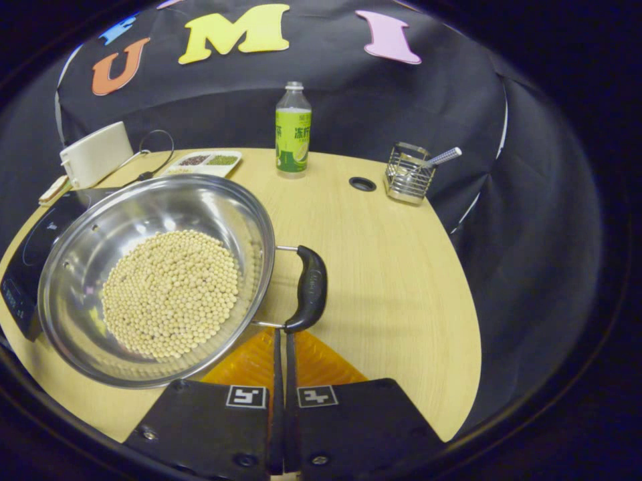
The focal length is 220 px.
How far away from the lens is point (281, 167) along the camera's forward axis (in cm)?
38.2

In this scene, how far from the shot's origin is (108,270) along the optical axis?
0.16 metres

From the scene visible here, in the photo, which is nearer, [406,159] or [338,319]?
[338,319]

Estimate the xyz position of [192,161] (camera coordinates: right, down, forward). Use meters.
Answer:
(-0.291, -0.217, 0.408)

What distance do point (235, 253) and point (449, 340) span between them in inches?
10.39

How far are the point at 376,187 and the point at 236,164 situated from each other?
0.29 metres

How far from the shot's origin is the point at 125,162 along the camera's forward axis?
0.42m

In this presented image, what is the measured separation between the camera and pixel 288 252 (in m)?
0.26

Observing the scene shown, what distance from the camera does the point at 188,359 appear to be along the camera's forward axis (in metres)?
0.12

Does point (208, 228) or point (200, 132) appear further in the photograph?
point (200, 132)

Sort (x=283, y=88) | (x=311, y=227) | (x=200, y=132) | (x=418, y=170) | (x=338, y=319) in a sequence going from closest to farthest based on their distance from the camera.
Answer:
1. (x=338, y=319)
2. (x=311, y=227)
3. (x=418, y=170)
4. (x=283, y=88)
5. (x=200, y=132)

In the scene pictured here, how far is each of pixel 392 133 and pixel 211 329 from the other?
687 millimetres

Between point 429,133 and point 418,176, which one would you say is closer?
point 418,176

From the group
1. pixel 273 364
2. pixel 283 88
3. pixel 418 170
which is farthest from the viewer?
pixel 283 88

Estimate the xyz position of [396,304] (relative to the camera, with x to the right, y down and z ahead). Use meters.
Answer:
(0.085, 0.078, 0.219)

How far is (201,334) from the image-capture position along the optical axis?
147 millimetres

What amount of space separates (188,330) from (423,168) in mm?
425

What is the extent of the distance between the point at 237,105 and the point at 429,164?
0.55 m

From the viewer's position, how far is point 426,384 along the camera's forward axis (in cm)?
14.9

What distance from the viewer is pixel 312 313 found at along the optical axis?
12.6cm

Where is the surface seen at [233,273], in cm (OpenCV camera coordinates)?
(-8.4, 3.7, 19.4)

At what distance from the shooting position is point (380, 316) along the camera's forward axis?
0.21 metres

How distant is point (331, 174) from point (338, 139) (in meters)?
0.25
